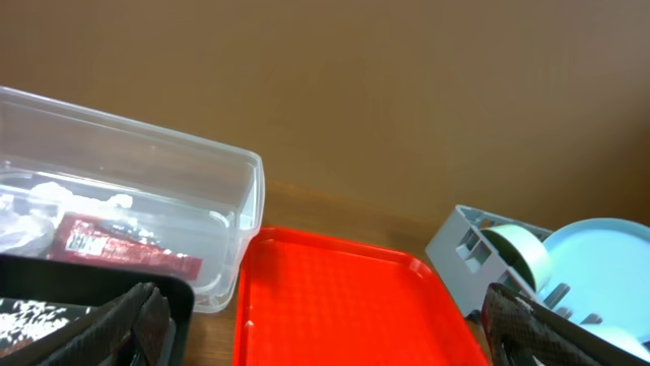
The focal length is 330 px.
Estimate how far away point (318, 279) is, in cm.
43.1
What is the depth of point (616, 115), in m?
0.670
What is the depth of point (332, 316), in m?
0.384
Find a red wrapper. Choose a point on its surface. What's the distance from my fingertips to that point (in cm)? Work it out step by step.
Where the fingertips would meet: at (322, 300), depth ≈ 9.5 cm
Red wrapper: at (86, 245), depth ≈ 30.9 cm
Forward = object depth - fingertip depth = 30.9 - 9.5 = 21.4 cm
Right of the fingertips ≈ -22.5 cm
Down from the fingertips ≈ 2.4 cm
Distance = sqrt(forward^2 + right^2 + down^2) = sqrt(21.4^2 + (-22.5)^2 + 2.4^2) = 31.1 cm
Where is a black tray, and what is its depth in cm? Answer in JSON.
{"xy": [39, 280], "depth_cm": 27.5}
